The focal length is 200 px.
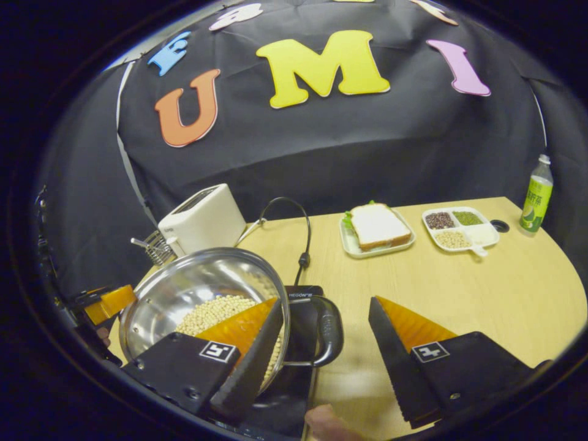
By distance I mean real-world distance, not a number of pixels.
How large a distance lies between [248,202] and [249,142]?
0.771 feet

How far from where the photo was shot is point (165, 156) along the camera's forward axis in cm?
62.4

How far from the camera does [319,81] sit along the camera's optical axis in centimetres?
44.1

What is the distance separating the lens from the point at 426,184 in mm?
532

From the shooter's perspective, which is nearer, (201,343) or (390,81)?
(201,343)

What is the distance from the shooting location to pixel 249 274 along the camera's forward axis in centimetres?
24.1

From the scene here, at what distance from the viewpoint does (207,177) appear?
0.655m

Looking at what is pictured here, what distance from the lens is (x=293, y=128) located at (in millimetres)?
534

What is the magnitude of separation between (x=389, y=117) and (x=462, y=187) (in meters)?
0.380

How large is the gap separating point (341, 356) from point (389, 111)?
2.151 feet

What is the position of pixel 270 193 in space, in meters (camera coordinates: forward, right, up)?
(0.654, -0.080, 0.100)

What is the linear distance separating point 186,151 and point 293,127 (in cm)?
39.9

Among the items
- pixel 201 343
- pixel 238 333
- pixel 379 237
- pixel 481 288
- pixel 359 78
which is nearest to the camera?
pixel 201 343

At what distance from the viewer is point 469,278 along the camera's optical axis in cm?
22.0

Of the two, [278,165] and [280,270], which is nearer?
[280,270]

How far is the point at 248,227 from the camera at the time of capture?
610 mm

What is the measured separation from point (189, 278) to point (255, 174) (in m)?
0.449

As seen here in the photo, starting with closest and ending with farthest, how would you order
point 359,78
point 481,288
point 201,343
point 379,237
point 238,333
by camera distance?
point 201,343, point 238,333, point 481,288, point 379,237, point 359,78

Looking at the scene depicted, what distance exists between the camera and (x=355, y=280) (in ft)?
1.040

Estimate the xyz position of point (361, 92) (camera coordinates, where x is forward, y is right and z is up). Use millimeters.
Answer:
(434, 176, 425)

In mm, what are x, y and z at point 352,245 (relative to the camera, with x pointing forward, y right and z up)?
(392, 120, -60)

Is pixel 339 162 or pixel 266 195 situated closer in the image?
pixel 339 162

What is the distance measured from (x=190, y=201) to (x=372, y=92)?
62.3 cm
